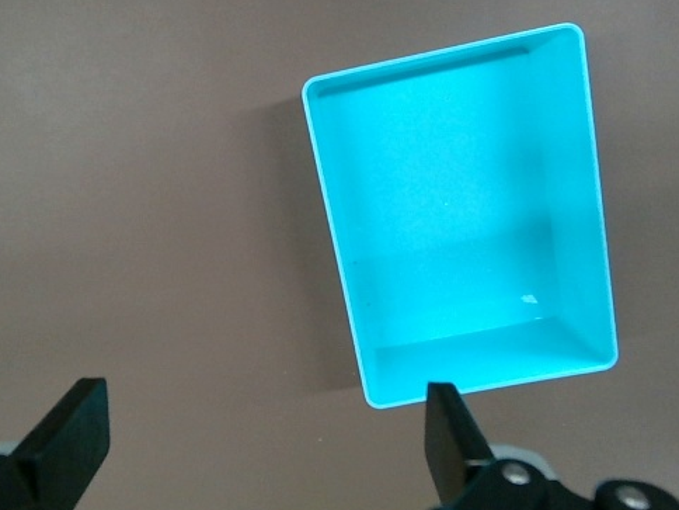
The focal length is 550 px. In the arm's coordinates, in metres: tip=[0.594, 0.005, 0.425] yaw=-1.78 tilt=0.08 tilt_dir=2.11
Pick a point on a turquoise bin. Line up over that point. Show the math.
Turquoise bin: pixel (599, 263)
Going straight down, the gripper lands at: (315, 185)
Gap right in the picture ≈ 0.258 m
Gap up in the picture ≈ -0.059 m
Picture right, in the arm's axes = (cos(yaw), sin(yaw)) = (cos(-1.78), sin(-1.78)) = (-0.208, -0.978)
Picture up, in the arm's axes = (-sin(yaw), cos(yaw)) = (0.978, -0.208)
Move = gap right × picture right + gap up × picture up = 0.258 × (-0.208, -0.978) + (-0.059) × (0.978, -0.208) = (-0.111, -0.240) m
Target = tip + move = (0.594, 0.005) + (-0.111, -0.240) = (0.483, -0.235) m
Distance to move = √((-0.111)² + (-0.240)²) = 0.264 m
Lined up before moving (within 0.02 m)? 0.264 ≥ 0.02, so no
